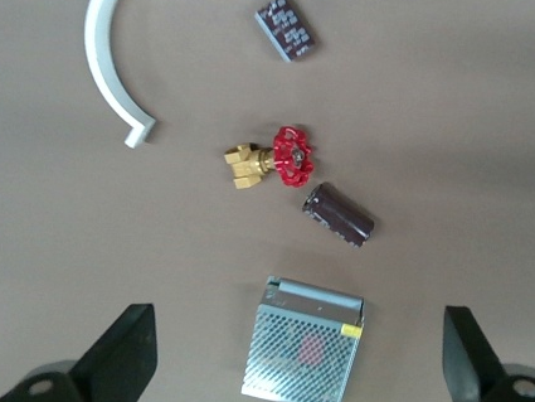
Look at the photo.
The real-world width of the dark brown electrolytic capacitor seen at (x=327, y=204) is close to 3.2 centimetres.
The white curved clamp sits 39.9 centimetres from the camera.
Taking its longest dimension, the dark brown electrolytic capacitor seen at (x=327, y=204) measures about 6.4 centimetres.
The estimated distance from the white curved clamp seen at (x=103, y=0) to the dark brown electrolytic capacitor seen at (x=327, y=204) is 25.4 centimetres.
